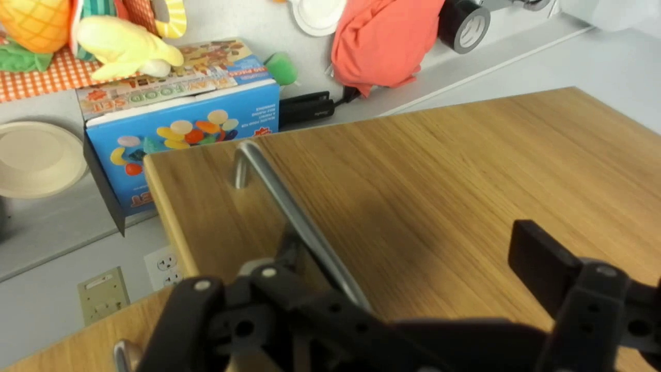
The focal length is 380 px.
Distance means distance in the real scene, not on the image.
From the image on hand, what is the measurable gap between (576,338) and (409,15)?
0.854 meters

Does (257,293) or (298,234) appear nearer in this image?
(257,293)

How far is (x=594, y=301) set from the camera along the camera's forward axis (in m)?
0.094

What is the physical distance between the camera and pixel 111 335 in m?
0.251

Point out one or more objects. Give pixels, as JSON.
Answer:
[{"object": "door", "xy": [439, 175]}]

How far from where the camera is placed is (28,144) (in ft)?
2.030

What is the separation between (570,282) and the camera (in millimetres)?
121

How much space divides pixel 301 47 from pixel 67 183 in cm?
50.7

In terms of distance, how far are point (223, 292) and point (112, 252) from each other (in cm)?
69.4

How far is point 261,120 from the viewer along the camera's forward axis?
629 mm

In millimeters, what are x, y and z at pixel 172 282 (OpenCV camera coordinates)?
(-275, 165, 654)

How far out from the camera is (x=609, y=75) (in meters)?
1.086

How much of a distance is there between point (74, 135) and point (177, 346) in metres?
0.672

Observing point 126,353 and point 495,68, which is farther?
point 495,68

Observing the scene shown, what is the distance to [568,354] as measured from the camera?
75 millimetres

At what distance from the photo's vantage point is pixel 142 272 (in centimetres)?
66.7

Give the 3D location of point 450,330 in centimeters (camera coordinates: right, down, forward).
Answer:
(2.9, 3.5, 9.3)

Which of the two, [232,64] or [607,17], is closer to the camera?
[232,64]
